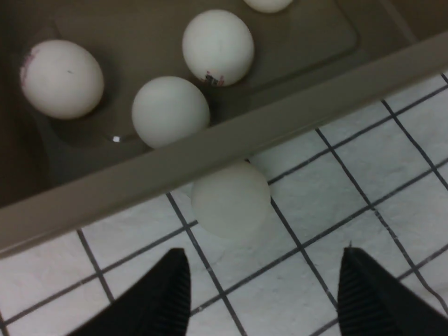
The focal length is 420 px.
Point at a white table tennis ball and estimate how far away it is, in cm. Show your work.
Location: (62, 83)
Endpoints: (45, 113), (79, 46)
Span in pixels = √((79 − 45)² + (113 − 46)²) = 75 px
True span ≈ 3.8 cm
Distance from the camera = focal length × true span / span in pixels = 420 × 3.8 / 75 = 21.3 cm
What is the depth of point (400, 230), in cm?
23.5
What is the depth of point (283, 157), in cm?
24.3
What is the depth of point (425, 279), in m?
0.227
